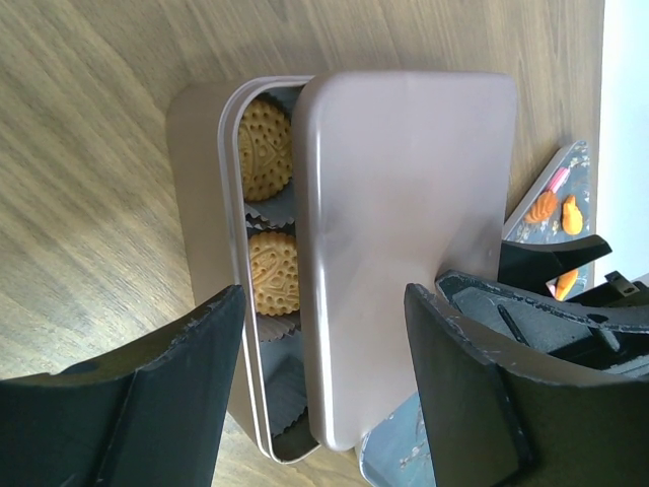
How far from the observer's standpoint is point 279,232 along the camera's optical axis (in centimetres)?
19.4

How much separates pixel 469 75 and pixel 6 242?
219mm

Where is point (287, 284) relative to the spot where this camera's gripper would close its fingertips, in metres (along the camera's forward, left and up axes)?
(0.054, 0.019, -0.002)

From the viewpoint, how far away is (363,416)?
21.2 centimetres

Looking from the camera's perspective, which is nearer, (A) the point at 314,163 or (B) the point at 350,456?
(A) the point at 314,163

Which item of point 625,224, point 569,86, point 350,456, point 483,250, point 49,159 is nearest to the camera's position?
point 49,159

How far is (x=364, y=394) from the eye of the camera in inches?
8.15

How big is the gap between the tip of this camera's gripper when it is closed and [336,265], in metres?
0.02

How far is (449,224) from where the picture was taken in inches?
8.76

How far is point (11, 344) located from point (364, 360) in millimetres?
152

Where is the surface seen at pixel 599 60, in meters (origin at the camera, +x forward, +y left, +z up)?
(0.475, -0.329, 0.225)

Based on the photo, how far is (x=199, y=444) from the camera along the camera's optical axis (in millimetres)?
102

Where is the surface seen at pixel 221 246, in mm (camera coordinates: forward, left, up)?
(160, 43, 0)

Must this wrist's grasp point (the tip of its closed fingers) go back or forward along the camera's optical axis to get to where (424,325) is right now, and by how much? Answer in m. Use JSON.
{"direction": "back", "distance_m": 0.025}

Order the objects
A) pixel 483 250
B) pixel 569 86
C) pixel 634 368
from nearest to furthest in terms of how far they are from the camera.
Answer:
pixel 634 368, pixel 483 250, pixel 569 86

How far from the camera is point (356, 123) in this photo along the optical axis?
0.16m

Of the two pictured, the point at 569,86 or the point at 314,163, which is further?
the point at 569,86

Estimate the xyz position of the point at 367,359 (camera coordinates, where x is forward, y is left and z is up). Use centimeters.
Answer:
(20.0, -2.0, -5.7)

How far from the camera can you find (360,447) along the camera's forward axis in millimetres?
323

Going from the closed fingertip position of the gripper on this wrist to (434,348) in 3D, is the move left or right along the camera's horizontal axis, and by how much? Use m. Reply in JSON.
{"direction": "right", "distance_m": 0.032}

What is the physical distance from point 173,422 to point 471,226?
20.2 cm

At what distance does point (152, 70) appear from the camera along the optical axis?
16.4 centimetres

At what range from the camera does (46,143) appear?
146mm

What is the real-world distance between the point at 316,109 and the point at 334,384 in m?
0.12

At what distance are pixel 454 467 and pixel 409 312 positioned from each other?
60 millimetres

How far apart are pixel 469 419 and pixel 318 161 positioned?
100 millimetres

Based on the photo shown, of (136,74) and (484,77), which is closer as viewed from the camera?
(136,74)
